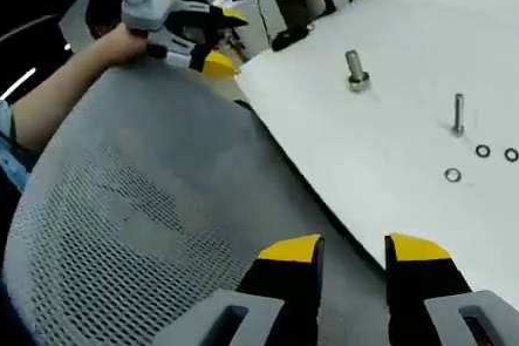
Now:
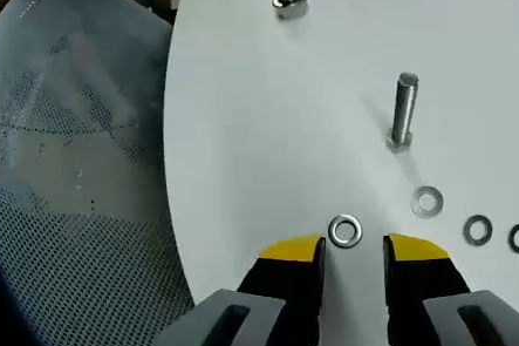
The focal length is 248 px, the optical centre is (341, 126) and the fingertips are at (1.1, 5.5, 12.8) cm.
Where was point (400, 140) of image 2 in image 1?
[459, 130]
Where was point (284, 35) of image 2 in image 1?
[363, 100]
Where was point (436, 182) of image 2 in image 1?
[483, 142]
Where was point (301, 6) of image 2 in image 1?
[367, 81]
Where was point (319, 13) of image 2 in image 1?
[378, 83]
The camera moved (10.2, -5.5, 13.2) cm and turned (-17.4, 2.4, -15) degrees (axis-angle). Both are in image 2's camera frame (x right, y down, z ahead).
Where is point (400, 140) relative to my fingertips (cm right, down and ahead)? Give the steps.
Match in image 1: (459, 130)
Lens distortion: too large to triangulate
Depth by eye ≈ 15.3 cm
Right of the camera = (x − centre x) × depth ÷ focal length = (400 − 341) × 15.3 ÷ 248 = 3.6 cm
Down from the camera = (y − centre y) × depth ÷ focal length = (140 − 126) × 15.3 ÷ 248 = 0.9 cm
From the fingertips = (right, down, depth) − fingertips = (3.6, 0.9, 15.3) − (1.1, 5.5, 12.8) = (2.5, -4.6, 2.5) cm
Would closing now pinch that exact spot? no
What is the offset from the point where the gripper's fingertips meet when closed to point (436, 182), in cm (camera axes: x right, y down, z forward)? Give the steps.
Match in image 1: (483, 142)
Lens distortion: too large to triangulate
Depth by eye ≈ 14.7 cm
Right of the camera ≈ 6.0 cm
Down from the camera ≈ 3.6 cm
From the fingertips = (right, down, depth) − fingertips = (6.0, 3.6, 14.7) − (1.1, 5.5, 12.8) = (4.9, -1.9, 1.9) cm
Would closing now pinch that exact spot? no
